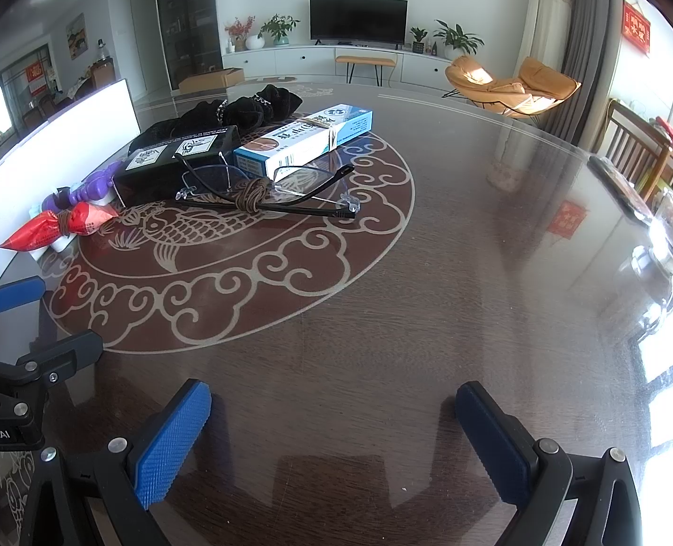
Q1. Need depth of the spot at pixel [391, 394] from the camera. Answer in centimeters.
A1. 10.9 cm.

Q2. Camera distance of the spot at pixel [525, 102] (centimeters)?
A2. It's roughly 118.7 cm from the lens.

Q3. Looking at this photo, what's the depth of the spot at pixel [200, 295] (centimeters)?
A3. Depth: 13.9 cm.

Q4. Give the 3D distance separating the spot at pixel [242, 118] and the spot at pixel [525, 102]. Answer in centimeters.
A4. Around 171.7 cm, point to point.

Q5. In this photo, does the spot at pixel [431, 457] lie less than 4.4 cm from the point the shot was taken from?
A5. No

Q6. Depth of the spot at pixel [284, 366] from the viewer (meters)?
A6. 0.116 m or so.

